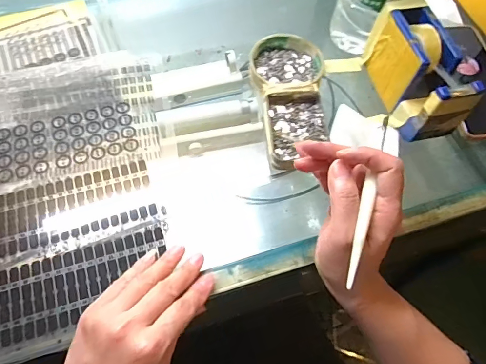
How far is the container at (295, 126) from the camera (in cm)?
40.0
